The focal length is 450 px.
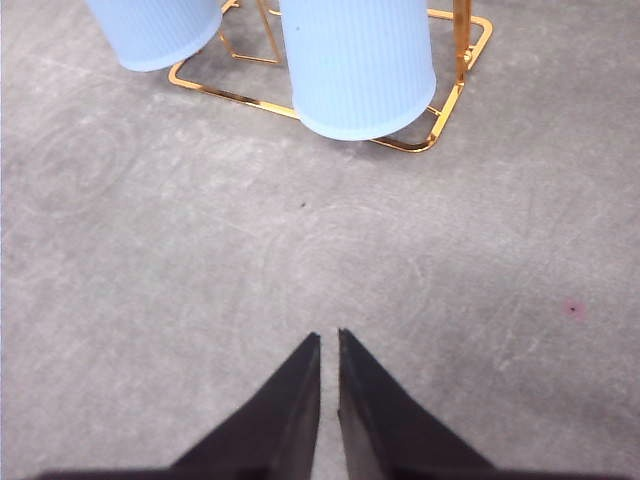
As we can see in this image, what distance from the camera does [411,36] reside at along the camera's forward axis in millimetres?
215

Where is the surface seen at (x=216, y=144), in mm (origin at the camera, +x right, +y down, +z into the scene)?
(-80, -68, 325)

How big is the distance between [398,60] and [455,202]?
0.088 m

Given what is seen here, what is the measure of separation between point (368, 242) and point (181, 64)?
0.776 ft

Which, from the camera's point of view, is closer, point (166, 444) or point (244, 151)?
point (166, 444)

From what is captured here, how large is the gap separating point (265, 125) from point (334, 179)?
2.95 inches

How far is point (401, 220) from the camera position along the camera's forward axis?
0.264m

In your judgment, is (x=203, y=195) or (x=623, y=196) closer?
(x=623, y=196)

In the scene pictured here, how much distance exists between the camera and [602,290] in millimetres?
223

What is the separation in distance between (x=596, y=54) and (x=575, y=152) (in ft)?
0.275

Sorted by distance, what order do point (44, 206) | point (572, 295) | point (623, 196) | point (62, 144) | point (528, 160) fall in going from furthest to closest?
point (62, 144) → point (44, 206) → point (528, 160) → point (623, 196) → point (572, 295)

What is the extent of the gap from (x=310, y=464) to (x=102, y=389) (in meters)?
0.194

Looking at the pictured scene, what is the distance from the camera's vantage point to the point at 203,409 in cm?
23.3

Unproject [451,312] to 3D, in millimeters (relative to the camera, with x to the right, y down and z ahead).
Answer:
(63, 38, 232)

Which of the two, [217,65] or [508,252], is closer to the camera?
[508,252]

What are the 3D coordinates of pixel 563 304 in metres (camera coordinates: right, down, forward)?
(0.115, 0.032, 0.223)

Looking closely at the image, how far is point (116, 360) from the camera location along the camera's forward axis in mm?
256

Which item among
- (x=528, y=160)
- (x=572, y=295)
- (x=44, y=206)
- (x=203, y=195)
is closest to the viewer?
(x=572, y=295)

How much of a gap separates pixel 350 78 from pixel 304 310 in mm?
123

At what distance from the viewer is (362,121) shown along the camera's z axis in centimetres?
23.7

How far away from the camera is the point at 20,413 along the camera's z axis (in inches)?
9.93

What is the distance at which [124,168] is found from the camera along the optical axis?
0.332 meters

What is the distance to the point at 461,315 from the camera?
0.755ft
